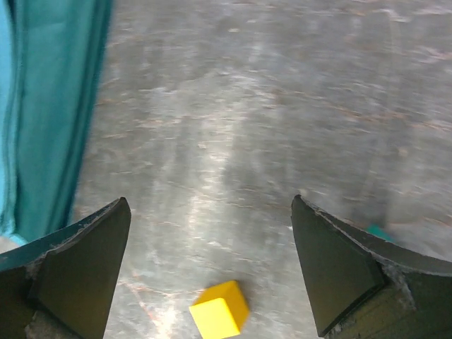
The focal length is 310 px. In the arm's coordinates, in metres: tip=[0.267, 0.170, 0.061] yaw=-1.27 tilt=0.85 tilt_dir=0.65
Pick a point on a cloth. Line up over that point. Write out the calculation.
Cloth: pixel (28, 42)
Going straight down, the gripper lands at: (240, 187)
Offset right in the image ≈ -0.182 m
Offset up in the image ≈ 0.112 m
Image right, in the arm's axes = (cos(yaw), sin(yaw)) = (cos(-1.27), sin(-1.27)) = (0.296, -0.955)
Image up, in the arm's axes = (-sin(yaw), cos(yaw)) = (0.955, 0.296)
Move = offset right · image right + offset up · image up = -0.182 · (0.296, -0.955) + 0.112 · (0.955, 0.296) = (0.053, 0.207) m
New position = tip + move = (0.267, 0.170) + (0.053, 0.207) = (0.320, 0.377) m
Distance to move = √(0.053² + 0.207²) = 0.214 m
Lined up to begin with (within 0.02 m)? 0.214 ≥ 0.02, so no
